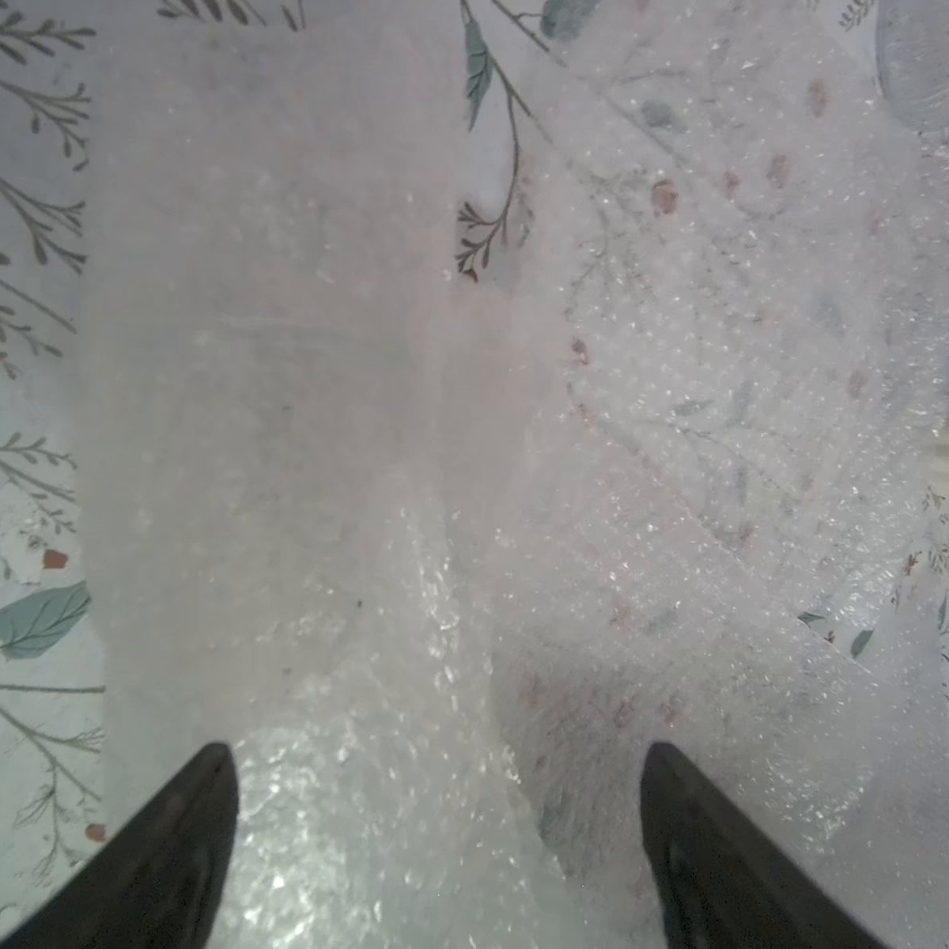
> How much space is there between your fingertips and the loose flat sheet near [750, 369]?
23.5cm
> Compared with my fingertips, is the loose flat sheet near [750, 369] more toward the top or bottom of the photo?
top
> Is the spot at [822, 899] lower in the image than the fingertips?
yes
